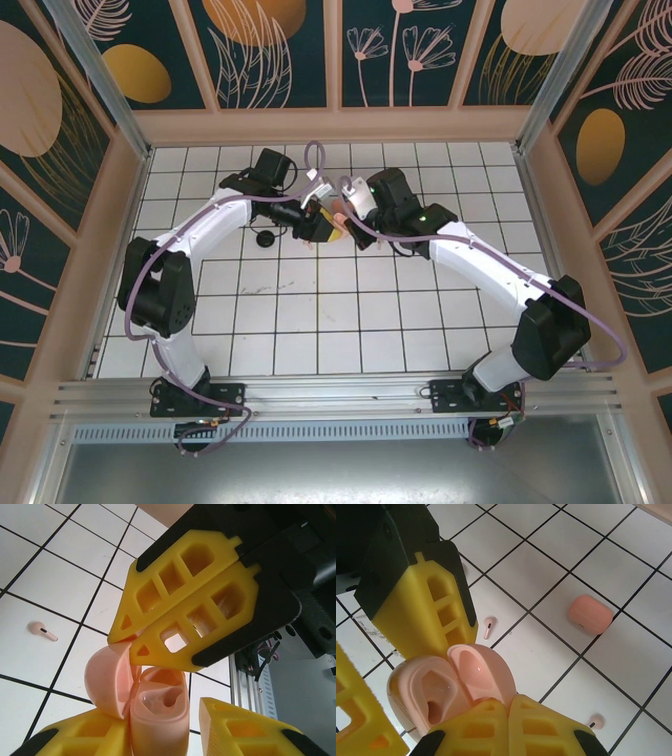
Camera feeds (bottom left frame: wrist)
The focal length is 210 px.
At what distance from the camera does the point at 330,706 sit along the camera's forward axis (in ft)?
1.563

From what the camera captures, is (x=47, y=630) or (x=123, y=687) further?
(x=47, y=630)

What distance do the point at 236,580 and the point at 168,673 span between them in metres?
0.050

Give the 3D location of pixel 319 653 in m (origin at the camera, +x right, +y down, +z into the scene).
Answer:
(0.071, 0.010, 0.096)

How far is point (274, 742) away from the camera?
0.056 meters

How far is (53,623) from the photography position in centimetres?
27.8

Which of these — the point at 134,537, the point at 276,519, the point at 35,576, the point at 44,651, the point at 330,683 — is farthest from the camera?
the point at 330,683

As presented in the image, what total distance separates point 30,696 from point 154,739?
0.733 ft

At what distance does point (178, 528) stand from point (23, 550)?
0.322 metres

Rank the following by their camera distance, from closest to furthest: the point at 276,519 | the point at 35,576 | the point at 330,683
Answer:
the point at 276,519 → the point at 35,576 → the point at 330,683

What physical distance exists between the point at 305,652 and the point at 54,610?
293 mm

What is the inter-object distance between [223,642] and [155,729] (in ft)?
0.117

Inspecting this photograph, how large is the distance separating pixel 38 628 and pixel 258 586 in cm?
27.3

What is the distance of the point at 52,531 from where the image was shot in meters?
0.347

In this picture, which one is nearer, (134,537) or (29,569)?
(29,569)

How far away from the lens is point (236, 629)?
2.75 inches

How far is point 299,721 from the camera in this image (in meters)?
0.473

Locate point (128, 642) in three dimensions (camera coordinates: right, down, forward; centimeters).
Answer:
(-1.6, 0.5, 8.7)

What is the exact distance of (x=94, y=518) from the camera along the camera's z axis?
419 mm

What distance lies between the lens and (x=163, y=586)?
80mm

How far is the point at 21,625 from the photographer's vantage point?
0.837ft

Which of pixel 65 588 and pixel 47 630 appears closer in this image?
pixel 47 630

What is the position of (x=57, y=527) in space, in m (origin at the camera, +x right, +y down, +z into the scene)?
(-0.190, -0.180, 0.357)
